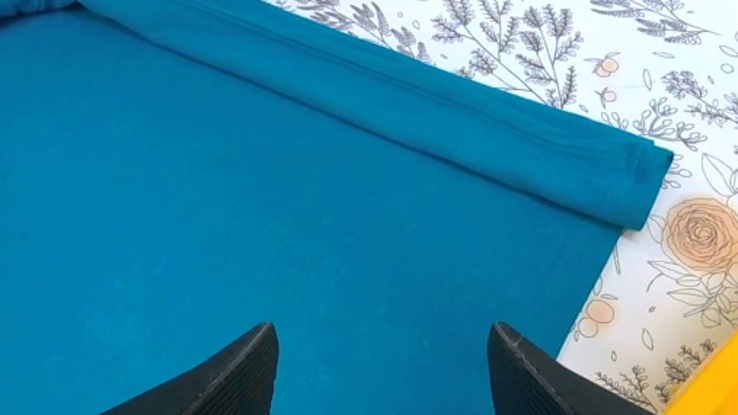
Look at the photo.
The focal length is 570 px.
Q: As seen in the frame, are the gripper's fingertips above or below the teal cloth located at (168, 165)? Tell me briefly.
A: In the frame, the gripper's fingertips are below the teal cloth located at (168, 165).
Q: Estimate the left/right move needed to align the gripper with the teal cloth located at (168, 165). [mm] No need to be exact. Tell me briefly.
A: About 126 mm to the left.
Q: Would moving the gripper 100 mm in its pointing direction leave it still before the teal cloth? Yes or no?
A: yes
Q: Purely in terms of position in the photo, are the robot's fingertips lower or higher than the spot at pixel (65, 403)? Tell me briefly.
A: In the photo, the robot's fingertips appear higher than the spot at pixel (65, 403).
